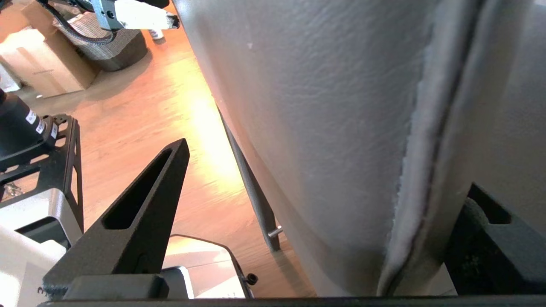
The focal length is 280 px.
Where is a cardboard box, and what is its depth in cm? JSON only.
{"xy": [40, 56], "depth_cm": 150.2}
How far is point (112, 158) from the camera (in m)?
1.184
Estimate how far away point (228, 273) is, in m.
0.550
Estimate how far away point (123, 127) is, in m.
1.319
